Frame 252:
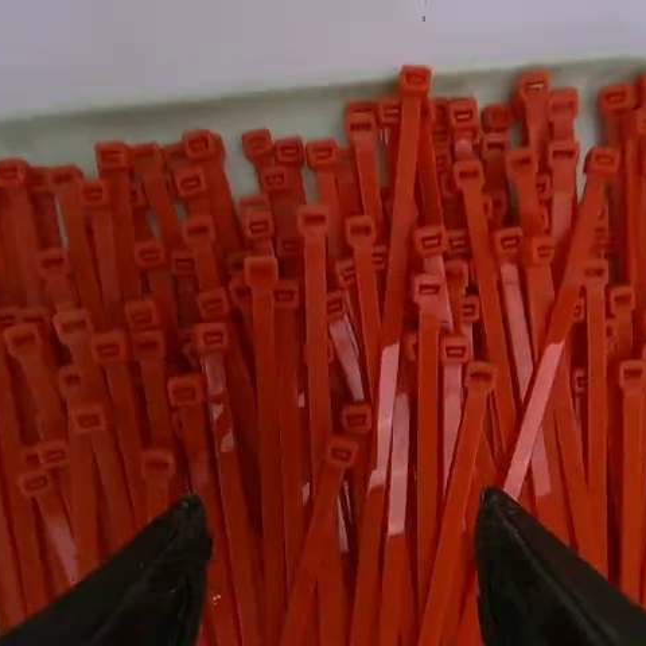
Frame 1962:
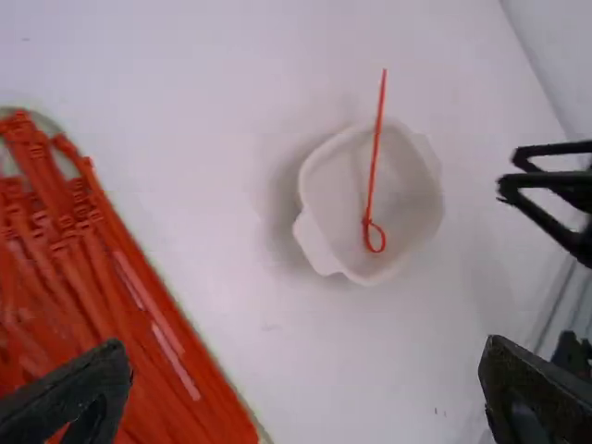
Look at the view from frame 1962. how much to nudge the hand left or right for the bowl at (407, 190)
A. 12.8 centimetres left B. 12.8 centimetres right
B. 12.8 centimetres right
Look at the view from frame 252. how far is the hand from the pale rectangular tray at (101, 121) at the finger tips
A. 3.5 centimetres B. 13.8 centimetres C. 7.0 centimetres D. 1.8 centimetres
B. 13.8 centimetres
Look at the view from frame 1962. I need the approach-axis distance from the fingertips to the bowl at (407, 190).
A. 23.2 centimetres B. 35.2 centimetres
B. 35.2 centimetres
